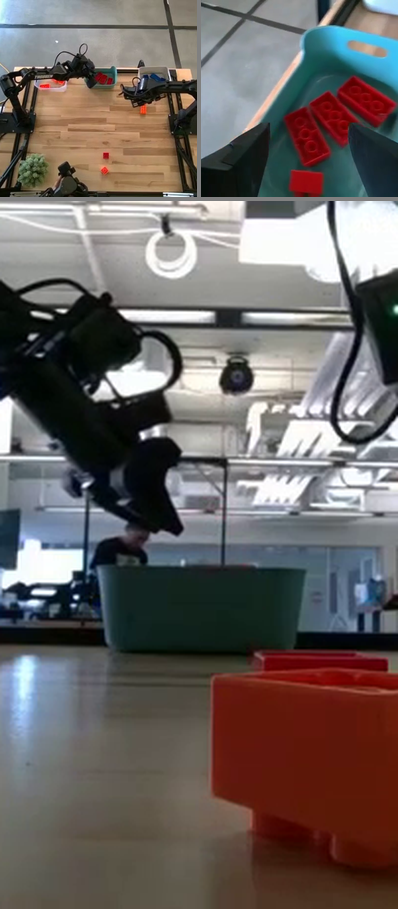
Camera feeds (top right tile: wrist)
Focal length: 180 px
Is the small red block @ <306, 181> higher or lower than the gripper's aim point in the wrist camera, and by what distance? (Unit: centimetres)
7.6 down
distance camera the small red block @ <306, 181>
(Unit: centimetres) Digits only.
17.0
